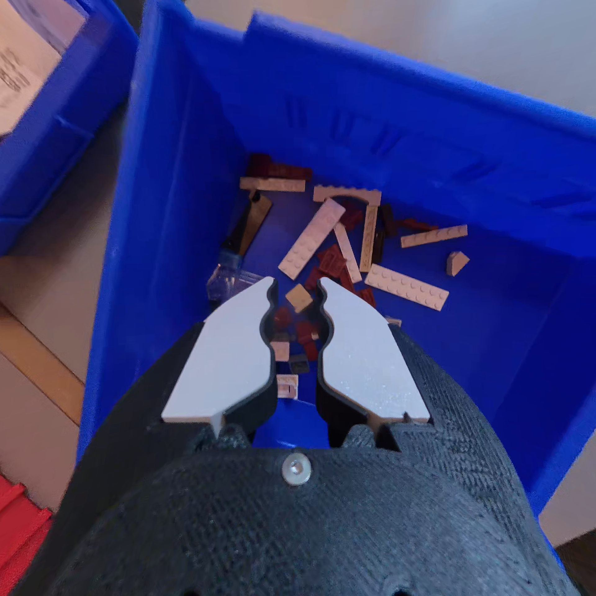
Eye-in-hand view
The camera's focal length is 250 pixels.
In this image, the depth of the spot at pixel (329, 78) is roughly ten centimetres.
The actual distance between the long pale plate at pixel (311, 238) and the spot at pixel (570, 537) is close to thirty-eight centimetres.
Straight-line distance, the spot at pixel (139, 492) to the small tan square tile at pixel (299, 297): sixteen centimetres.
The small tan square tile at pixel (299, 297) sits twenty centimetres from the camera.
Along the camera's viewing axis, the spot at pixel (139, 492) is five centimetres out.
Looking at the spot at pixel (156, 579) and the long pale plate at pixel (311, 238), the one further back is the long pale plate at pixel (311, 238).
Of the spot at pixel (394, 381) and the spot at pixel (570, 537), the one sitting further away is the spot at pixel (570, 537).
